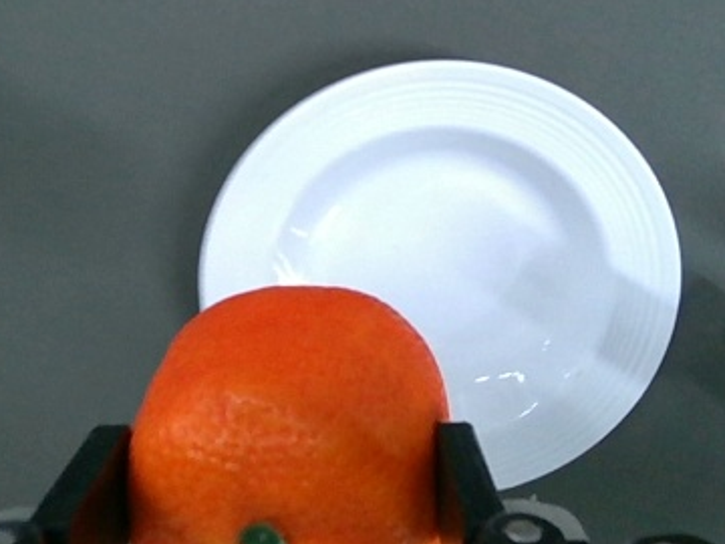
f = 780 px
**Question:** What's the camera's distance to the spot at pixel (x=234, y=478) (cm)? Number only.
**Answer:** 13.6

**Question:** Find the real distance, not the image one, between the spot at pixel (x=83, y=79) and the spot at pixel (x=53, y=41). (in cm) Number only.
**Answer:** 2.2

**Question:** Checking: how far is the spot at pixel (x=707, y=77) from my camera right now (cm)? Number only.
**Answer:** 35.4

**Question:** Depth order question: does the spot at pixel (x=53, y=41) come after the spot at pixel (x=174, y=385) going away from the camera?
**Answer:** yes

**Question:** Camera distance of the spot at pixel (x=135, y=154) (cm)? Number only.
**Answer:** 37.2

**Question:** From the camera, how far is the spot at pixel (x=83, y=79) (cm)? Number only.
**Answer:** 35.8

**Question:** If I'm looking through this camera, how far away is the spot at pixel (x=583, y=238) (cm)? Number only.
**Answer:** 36.3

